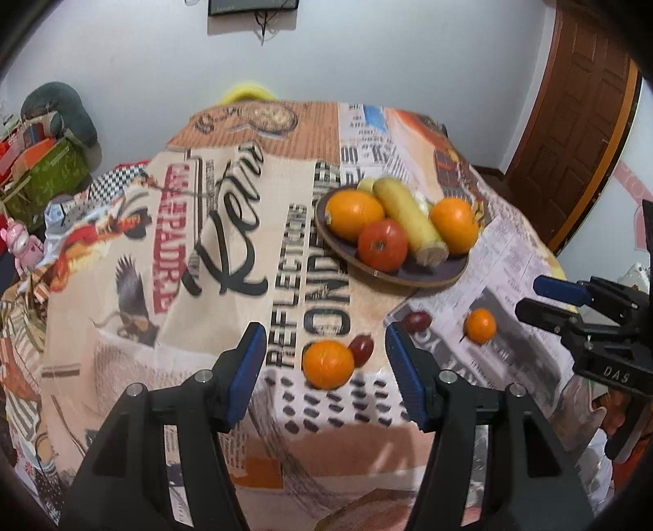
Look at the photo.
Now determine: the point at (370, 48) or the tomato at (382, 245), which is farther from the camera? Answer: the point at (370, 48)
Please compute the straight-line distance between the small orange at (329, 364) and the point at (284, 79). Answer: 1299 mm
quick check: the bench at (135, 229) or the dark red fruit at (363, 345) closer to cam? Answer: the dark red fruit
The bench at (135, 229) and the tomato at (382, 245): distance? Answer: 269 mm
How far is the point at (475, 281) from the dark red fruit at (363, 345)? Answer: 173 mm
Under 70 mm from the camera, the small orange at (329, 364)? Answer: no
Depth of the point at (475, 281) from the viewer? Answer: 265 mm
